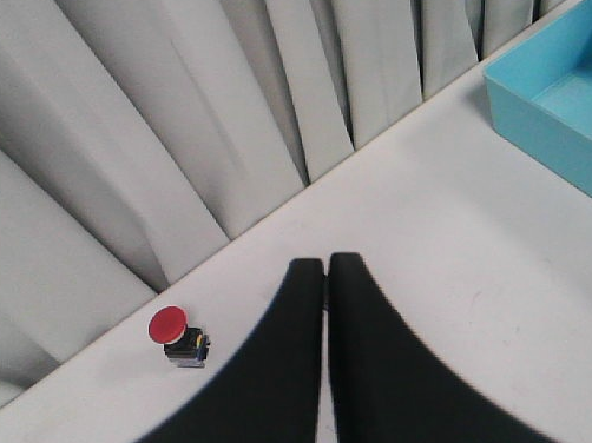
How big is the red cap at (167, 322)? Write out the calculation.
Real size ~ 3.6 cm
Edges: (167, 306), (167, 343)
Size in pixels = 343 - 306 = 37 px
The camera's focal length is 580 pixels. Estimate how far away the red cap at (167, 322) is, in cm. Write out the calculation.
Distance from the camera = focal length * real size / size in pixels = 580 * 3.6 / 37 = 56.4 cm
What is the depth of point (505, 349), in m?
0.56
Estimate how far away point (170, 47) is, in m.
0.51
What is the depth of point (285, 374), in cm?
7.4
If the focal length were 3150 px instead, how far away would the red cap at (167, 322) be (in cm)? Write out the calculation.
Distance from the camera = focal length * real size / size in pixels = 3150 * 3.6 / 37 = 306.5 cm
